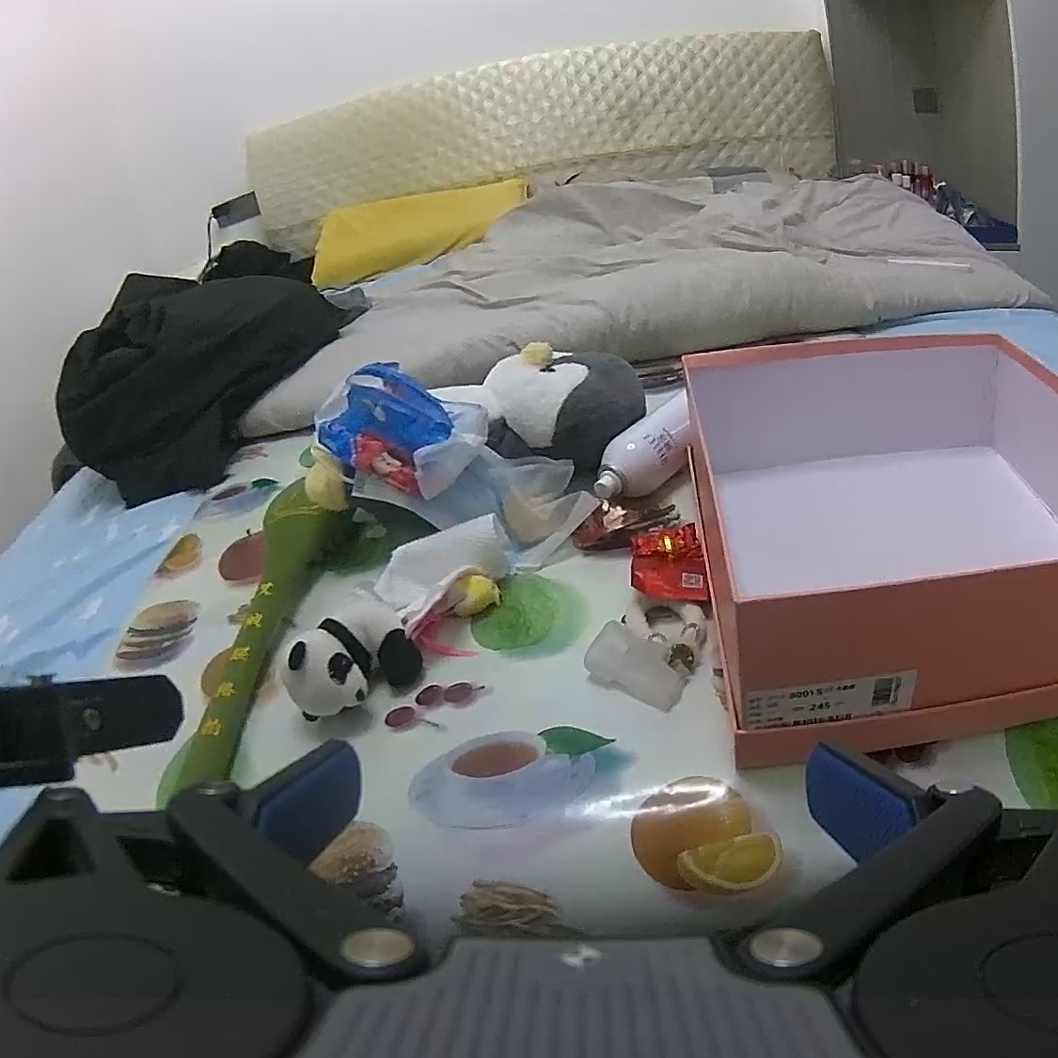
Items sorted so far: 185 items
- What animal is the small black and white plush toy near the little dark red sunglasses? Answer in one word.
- Panda
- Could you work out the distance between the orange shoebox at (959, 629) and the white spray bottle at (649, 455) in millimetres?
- About 351mm
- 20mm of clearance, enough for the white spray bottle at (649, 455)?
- No
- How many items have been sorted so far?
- 185 items
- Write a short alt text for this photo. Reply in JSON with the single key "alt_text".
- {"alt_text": "A gripper facing a bed with assorted small items on a food-print mat, including a toy panda and an open box."}
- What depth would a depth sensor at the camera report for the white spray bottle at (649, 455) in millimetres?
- About 609mm
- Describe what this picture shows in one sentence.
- A gripper is in front of a bed where plush toys, plastic packaging, a white bottle, a green stick-like item and an open box are spread over a mat printed with food pictures.
